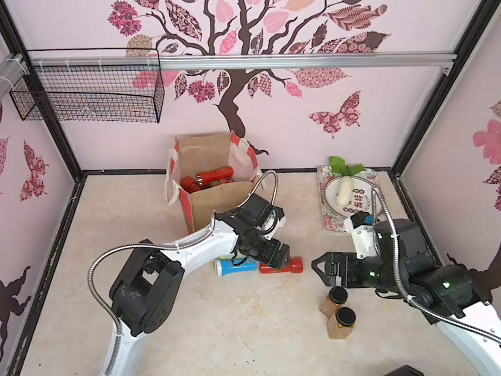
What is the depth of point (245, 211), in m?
0.768
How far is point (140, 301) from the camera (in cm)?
53.2
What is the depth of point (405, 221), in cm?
56.2
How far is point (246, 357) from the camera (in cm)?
83.4
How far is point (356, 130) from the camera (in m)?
1.175
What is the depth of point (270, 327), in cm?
88.0
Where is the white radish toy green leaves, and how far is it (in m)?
(347, 172), 1.191 m
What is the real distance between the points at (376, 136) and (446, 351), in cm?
70.3
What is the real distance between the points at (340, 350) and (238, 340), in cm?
25.3
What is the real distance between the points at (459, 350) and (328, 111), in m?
0.770
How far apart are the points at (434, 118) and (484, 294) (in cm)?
77.6
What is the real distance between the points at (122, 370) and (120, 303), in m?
0.133
